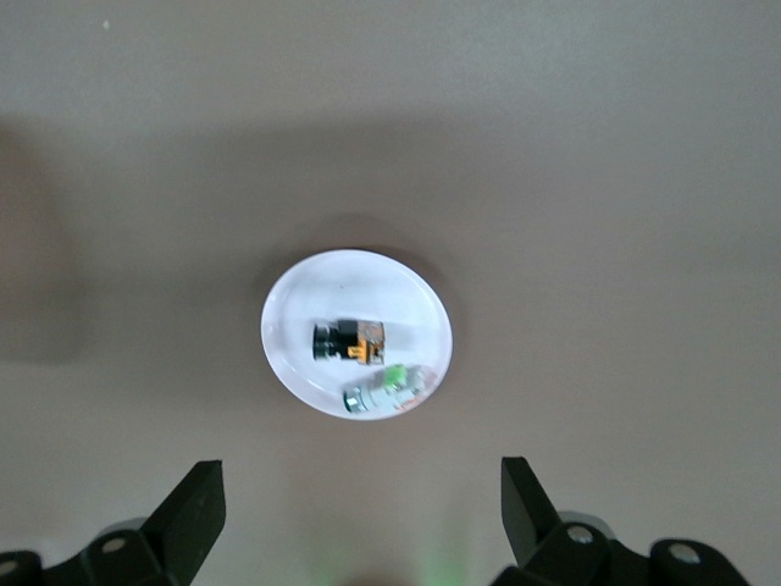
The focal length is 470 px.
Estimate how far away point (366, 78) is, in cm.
37.7
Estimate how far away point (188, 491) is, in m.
0.13
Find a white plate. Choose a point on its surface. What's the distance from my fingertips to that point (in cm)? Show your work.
Where the fingertips would meet: pixel (362, 467), depth: about 16.4 cm
White plate: pixel (334, 286), depth: about 45.1 cm
Ahead = object depth - fingertip depth = 45.1 - 16.4 = 28.7 cm
Right of the fingertips: about -4.5 cm
Down from the fingertips: about -6.8 cm
Straight-line distance = sqrt(ahead^2 + right^2 + down^2) = sqrt(28.7^2 + (-4.5)^2 + (-6.8)^2) = 29.8 cm
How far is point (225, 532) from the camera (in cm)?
60.9
